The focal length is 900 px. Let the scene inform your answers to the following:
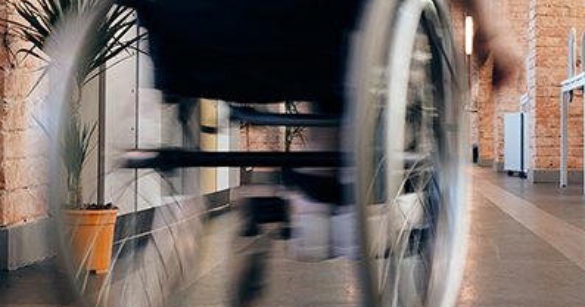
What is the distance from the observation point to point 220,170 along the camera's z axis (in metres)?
4.01

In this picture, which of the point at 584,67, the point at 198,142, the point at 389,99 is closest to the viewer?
the point at 389,99

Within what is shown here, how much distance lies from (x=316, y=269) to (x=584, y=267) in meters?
0.73

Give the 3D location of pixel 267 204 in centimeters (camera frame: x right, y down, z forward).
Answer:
(-4, 9, 161)

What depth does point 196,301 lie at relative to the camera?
1.91 metres

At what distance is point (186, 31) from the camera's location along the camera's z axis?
1.52m

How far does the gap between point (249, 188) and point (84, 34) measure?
0.95 metres

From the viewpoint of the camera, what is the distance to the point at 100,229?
2077 millimetres

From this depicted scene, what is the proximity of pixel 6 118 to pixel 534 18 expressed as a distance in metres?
6.32

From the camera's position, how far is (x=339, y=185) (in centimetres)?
147

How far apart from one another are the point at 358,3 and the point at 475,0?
0.25 m

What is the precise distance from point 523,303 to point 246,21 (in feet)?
2.88

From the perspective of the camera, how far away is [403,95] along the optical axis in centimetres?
125

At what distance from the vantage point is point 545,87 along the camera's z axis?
7898 millimetres

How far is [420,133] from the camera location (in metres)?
1.53

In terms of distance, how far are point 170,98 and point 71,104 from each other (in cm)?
25

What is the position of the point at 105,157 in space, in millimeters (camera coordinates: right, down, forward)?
(-531, 10, 2580)

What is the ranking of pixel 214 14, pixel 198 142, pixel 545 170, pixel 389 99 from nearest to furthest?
pixel 389 99 < pixel 214 14 < pixel 198 142 < pixel 545 170

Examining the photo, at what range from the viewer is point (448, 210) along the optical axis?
1.61m

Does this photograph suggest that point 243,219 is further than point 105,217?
No

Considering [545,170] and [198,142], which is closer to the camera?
[198,142]

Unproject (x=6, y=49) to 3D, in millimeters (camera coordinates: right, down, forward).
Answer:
(-782, -285, 2498)

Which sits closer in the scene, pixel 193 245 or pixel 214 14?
pixel 214 14
